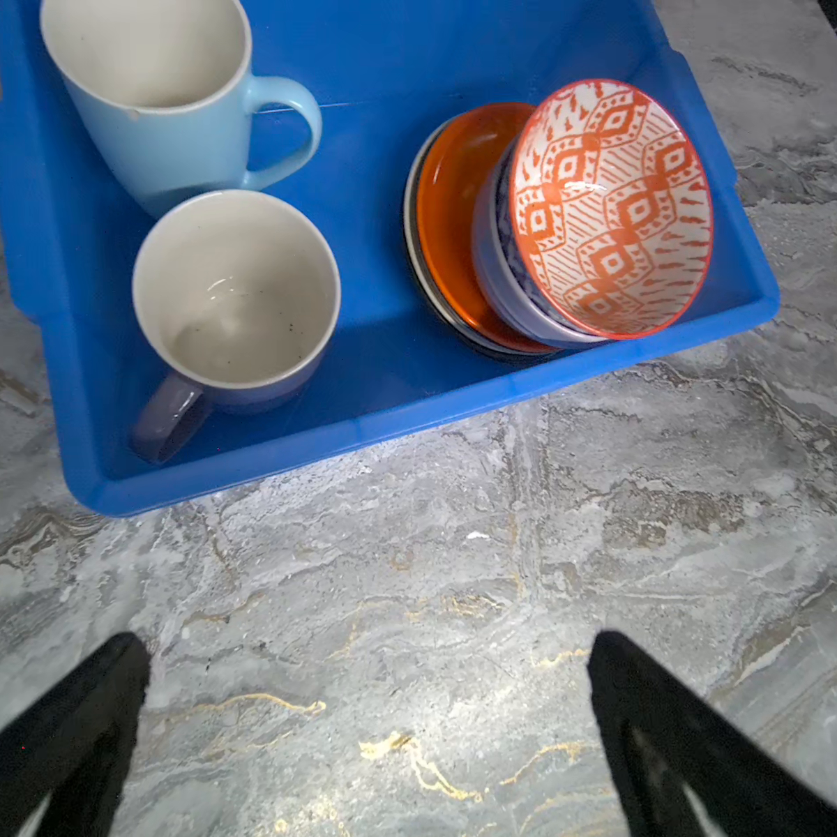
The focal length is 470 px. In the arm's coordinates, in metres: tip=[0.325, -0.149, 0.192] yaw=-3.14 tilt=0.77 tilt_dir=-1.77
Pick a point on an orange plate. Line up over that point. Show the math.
Orange plate: at (482, 132)
Where the gripper would land: (305, 583)
Gap right in the picture ~ 0.096 m
Gap up in the picture ~ 0.251 m
Picture right, in the arm's axes = (cos(yaw), sin(yaw)) = (cos(-3.14), sin(-3.14)) = (-1.000, -0.002)
Picture up, in the arm's axes = (-sin(yaw), cos(yaw)) = (0.002, -1.000)
Move = gap right * picture right + gap up * picture up = 0.096 * (-1.000, -0.002) + 0.251 * (0.002, -1.000) = (-0.095, -0.251) m
New position = tip + move = (0.325, -0.149) + (-0.095, -0.251) = (0.230, -0.400) m
Length of the move = sqrt((-0.095)**2 + (-0.251)**2) = 0.268 m
Lined up before moving (within 0.02 m)? 0.268 >= 0.02, so no
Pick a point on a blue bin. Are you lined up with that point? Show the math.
Blue bin: at (398, 65)
Where the gripper would land: (305, 583)
Gap right in the picture ~ 0.049 m
Gap up in the picture ~ 0.314 m
Picture right, in the arm's axes = (cos(yaw), sin(yaw)) = (cos(-3.14), sin(-3.14)) = (-1.000, -0.002)
Picture up, in the arm's axes = (-sin(yaw), cos(yaw)) = (0.002, -1.000)
Move = gap right * picture right + gap up * picture up = 0.049 * (-1.000, -0.002) + 0.314 * (0.002, -1.000) = (-0.048, -0.314) m
New position = tip + move = (0.325, -0.149) + (-0.048, -0.314) = (0.277, -0.463) m
Length of the move = sqrt((-0.048)**2 + (-0.314)**2) = 0.318 m
Lined up (within 0.02 m)? 0.318 >= 0.02, so no
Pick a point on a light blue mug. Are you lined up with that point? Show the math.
Light blue mug: at (175, 44)
Where the gripper would land: (305, 583)
Gap right in the picture ~ -0.079 m
Gap up in the picture ~ 0.240 m
Picture right, in the arm's axes = (cos(yaw), sin(yaw)) = (cos(-3.14), sin(-3.14)) = (-1.000, -0.002)
Picture up, in the arm's axes = (-sin(yaw), cos(yaw)) = (0.002, -1.000)
Move = gap right * picture right + gap up * picture up = -0.079 * (-1.000, -0.002) + 0.240 * (0.002, -1.000) = (0.079, -0.240) m
New position = tip + move = (0.325, -0.149) + (0.079, -0.240) = (0.404, -0.389) m
Length of the move = sqrt(0.079**2 + (-0.240)**2) = 0.253 m
Lined up (within 0.02 m)? 0.253 >= 0.02, so no
